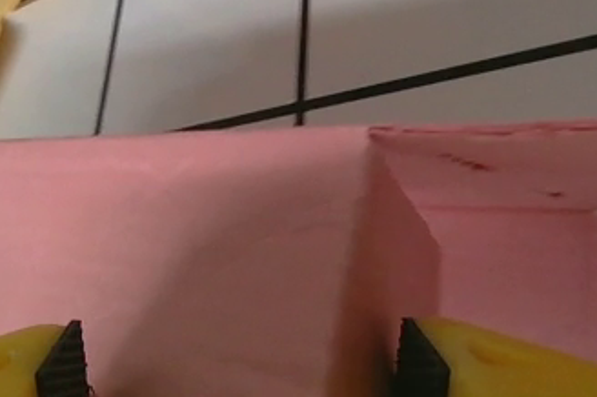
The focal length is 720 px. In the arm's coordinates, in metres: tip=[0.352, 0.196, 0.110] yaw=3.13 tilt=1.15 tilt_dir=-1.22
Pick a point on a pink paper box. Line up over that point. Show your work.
Pink paper box: at (239, 270)
Spot straight below the gripper: (241, 360)
Offset right in the image ~ 0.003 m
Offset up in the image ~ 0.010 m
Image right, in the arm's axes = (cos(yaw), sin(yaw)) = (cos(3.13), sin(3.13)) = (-1.000, 0.012)
Image up, in the arm's axes = (-sin(yaw), cos(yaw)) = (-0.012, -1.000)
Move = offset right * image right + offset up * image up = 0.003 * (-1.000, 0.012) + 0.010 * (-0.012, -1.000) = (-0.003, -0.010) m
New position = tip + move = (0.352, 0.196) + (-0.003, -0.010) = (0.349, 0.186) m
Distance to move = sqrt((-0.003)**2 + (-0.010)**2) = 0.010 m
Lined up already (within 0.02 m)? 0.010 < 0.02, so yes
